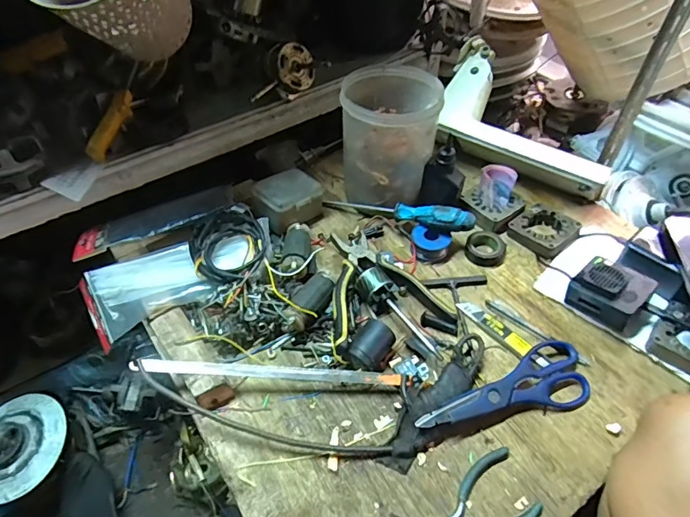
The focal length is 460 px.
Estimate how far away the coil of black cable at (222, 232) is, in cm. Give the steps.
Edges: (188, 246), (267, 246)
True span across the line of sight ~ 10.1 cm
Span in the image = 267 - 188 = 79 px
Depth = focal length * true span / span in the image = 460 * 10.1 / 79 = 58.8 cm
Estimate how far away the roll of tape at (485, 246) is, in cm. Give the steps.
Edges: (464, 249), (506, 249)
True span across the line of sight ~ 5.8 cm
Span in the image = 506 - 464 = 42 px
Depth = focal length * true span / span in the image = 460 * 5.8 / 42 = 63.5 cm
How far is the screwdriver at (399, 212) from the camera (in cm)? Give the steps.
Edges: (324, 205), (476, 221)
True span across the line of sight ~ 22.4 cm
Span in the image = sqrt((476 - 324)**2 + (221 - 205)**2) = 153 px
Depth = focal length * true span / span in the image = 460 * 22.4 / 153 = 67.3 cm
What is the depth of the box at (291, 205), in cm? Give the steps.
Edges: (255, 212), (320, 184)
True span across the line of sight ~ 10.6 cm
Span in the image = sqrt((320 - 255)**2 + (212 - 184)**2) = 71 px
Depth = focal length * true span / span in the image = 460 * 10.6 / 71 = 68.7 cm
